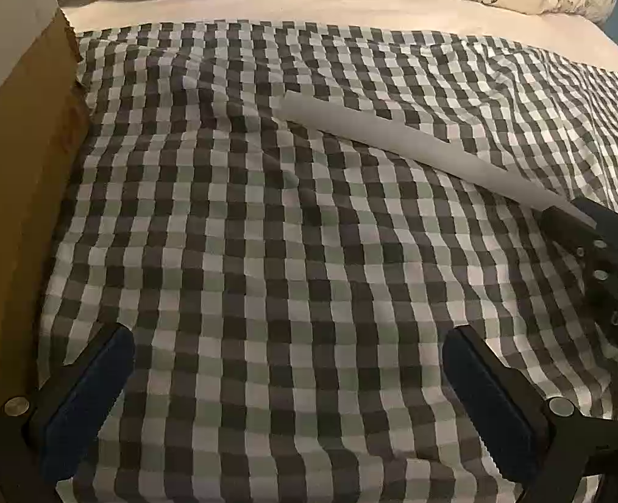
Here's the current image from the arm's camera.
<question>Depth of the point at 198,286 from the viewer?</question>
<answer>~6 in</answer>
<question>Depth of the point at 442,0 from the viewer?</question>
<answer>~13 in</answer>
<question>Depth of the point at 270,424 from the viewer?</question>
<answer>~5 in</answer>
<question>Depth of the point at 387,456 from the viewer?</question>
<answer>~5 in</answer>
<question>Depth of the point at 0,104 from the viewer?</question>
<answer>~4 in</answer>
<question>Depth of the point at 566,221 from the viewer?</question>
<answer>~7 in</answer>
